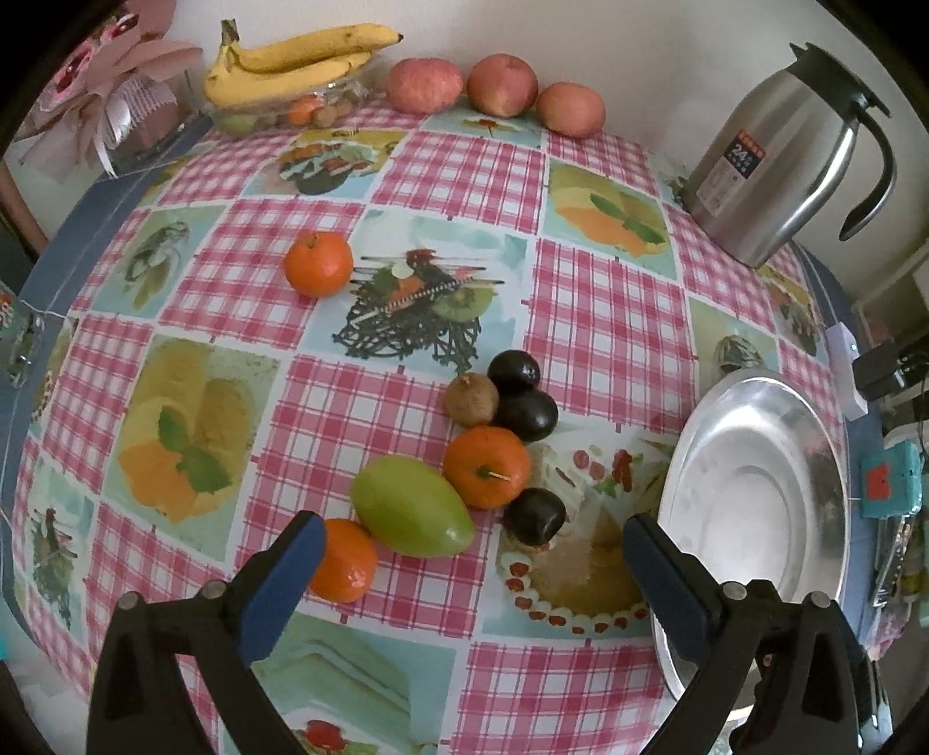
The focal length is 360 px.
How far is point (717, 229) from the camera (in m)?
0.254
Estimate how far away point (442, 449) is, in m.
0.171
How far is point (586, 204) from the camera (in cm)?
24.0
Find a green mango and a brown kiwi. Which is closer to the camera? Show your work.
Green mango: at (410, 514), depth ~ 12.9 cm
Brown kiwi: at (472, 399), depth ~ 15.7 cm
Depths: 12.9 < 15.7
Closer: green mango
